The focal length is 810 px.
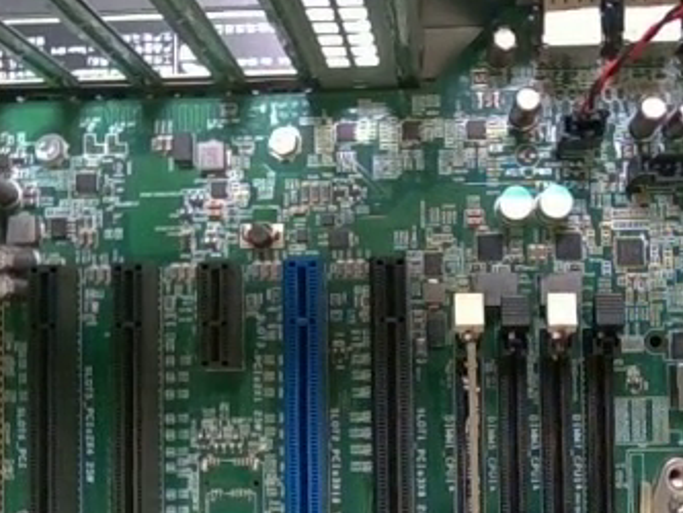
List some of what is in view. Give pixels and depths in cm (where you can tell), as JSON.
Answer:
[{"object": "ram", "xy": [476, 487]}, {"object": "white end clip", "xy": [472, 317], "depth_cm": 17.8}]

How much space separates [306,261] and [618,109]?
84 mm

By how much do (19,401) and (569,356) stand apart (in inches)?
5.33

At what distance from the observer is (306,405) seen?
0.192 meters

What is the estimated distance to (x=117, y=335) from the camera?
0.202m

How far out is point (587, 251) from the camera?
0.192m

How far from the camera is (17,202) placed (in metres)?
0.212

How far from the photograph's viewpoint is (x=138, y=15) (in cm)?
21.2

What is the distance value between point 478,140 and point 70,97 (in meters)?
0.103

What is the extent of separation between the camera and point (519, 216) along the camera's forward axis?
18.8 cm

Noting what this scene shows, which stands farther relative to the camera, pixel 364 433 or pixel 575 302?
pixel 364 433

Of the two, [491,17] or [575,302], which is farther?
[491,17]

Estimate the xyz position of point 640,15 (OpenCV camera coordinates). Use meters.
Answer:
(0.068, -0.055, 0.183)

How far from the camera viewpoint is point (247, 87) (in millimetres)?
207

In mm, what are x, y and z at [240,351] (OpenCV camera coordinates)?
(-24, 23, 198)

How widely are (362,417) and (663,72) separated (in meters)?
0.112

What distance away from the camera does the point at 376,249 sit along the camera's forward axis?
199mm
